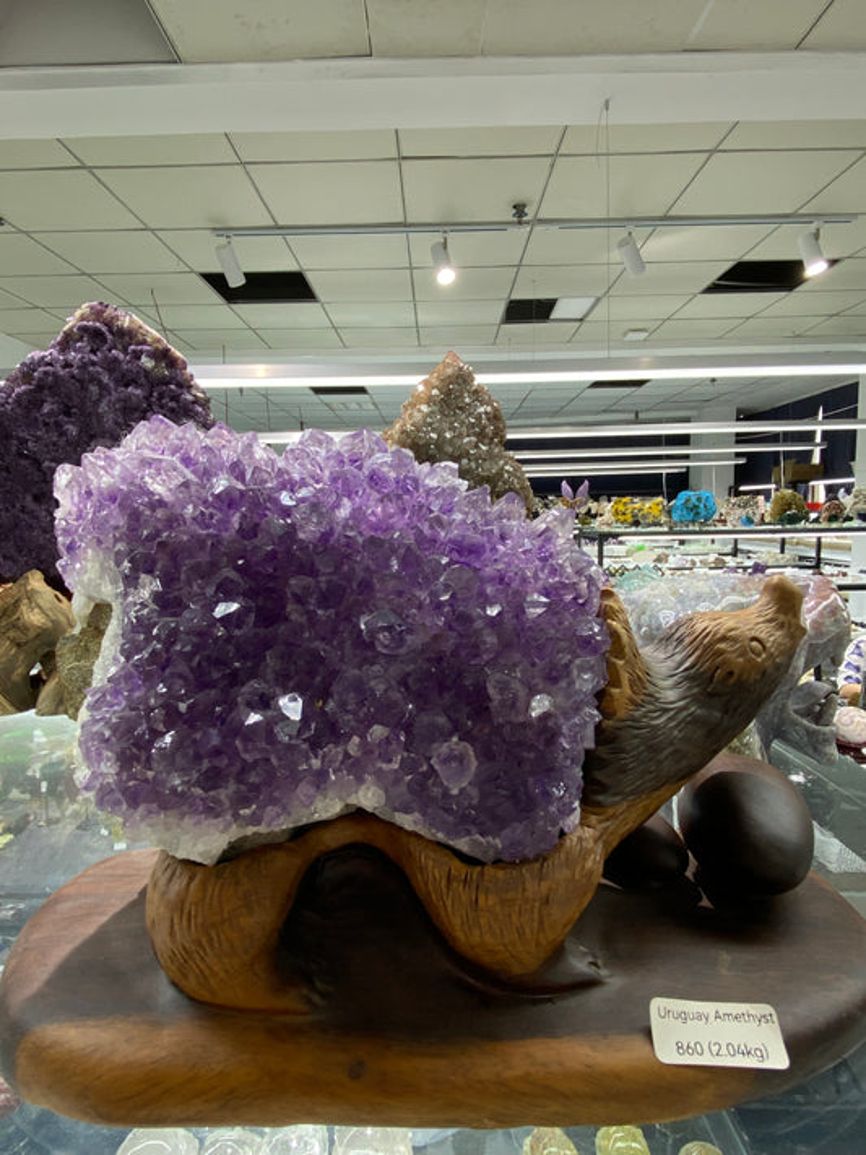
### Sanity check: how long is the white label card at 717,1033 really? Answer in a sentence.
The overall length of the white label card at 717,1033 works out to 4.2cm.

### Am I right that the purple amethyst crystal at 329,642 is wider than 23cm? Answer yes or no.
no

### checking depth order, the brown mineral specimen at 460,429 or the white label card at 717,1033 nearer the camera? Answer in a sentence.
Weighing the brown mineral specimen at 460,429 against the white label card at 717,1033 for camera distance, the nearer is the white label card.

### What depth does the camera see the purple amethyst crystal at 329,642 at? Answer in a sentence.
The camera is separated from the purple amethyst crystal at 329,642 by 23.9cm.

